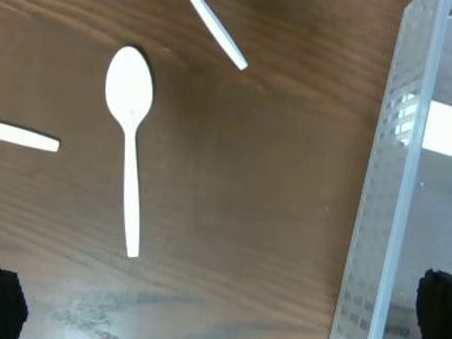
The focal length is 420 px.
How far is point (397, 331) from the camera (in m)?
0.35
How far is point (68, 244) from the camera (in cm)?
33.4
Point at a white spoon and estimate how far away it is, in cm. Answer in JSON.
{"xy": [129, 90], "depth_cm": 35.0}
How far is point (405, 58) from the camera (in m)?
0.36
